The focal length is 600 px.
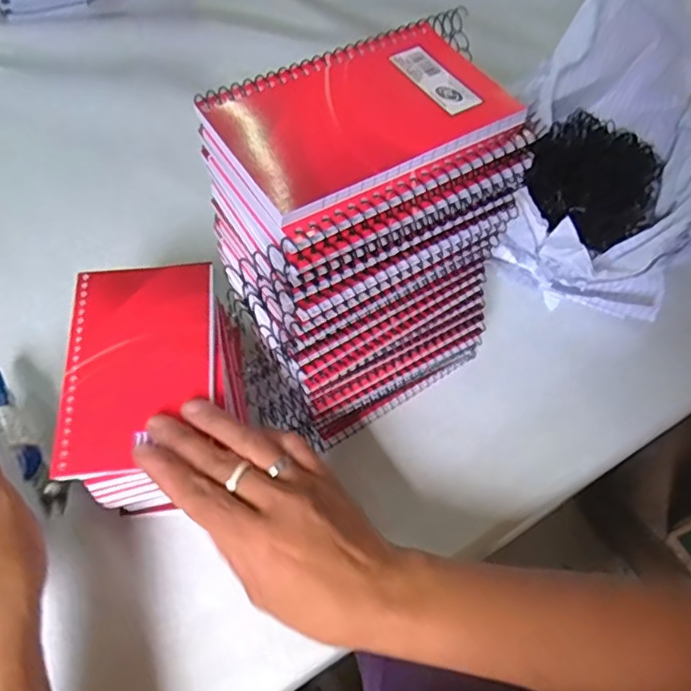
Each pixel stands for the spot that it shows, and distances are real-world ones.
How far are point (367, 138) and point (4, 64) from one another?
512 millimetres

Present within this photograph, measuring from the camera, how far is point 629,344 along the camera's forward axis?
1.508ft

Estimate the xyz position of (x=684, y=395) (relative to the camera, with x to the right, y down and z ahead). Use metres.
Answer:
(0.256, 0.038, 0.454)

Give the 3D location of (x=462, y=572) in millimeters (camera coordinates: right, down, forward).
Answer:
(59, 114, 301)

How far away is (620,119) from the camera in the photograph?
52.9cm

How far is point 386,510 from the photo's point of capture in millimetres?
385

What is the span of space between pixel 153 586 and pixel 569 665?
231 millimetres

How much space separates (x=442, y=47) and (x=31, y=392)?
33.9cm

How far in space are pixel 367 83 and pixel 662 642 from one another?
0.295 metres

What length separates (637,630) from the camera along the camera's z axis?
28.2 cm

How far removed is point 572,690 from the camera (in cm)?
28.6

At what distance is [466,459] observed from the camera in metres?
0.403

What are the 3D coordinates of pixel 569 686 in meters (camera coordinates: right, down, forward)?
(0.106, 0.162, 0.285)

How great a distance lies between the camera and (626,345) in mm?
459

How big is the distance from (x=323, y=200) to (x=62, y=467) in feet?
0.632

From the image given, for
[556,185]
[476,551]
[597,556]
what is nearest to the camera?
[476,551]

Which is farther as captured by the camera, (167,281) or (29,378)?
(29,378)

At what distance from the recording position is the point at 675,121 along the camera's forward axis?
1.639 ft

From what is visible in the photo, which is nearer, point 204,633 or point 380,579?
point 380,579

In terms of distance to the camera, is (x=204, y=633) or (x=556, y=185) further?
(x=556, y=185)

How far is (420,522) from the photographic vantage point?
1.246 feet

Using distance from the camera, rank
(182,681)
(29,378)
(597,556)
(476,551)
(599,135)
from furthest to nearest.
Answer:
(597,556) > (599,135) > (29,378) > (476,551) > (182,681)

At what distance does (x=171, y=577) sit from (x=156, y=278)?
0.180 metres
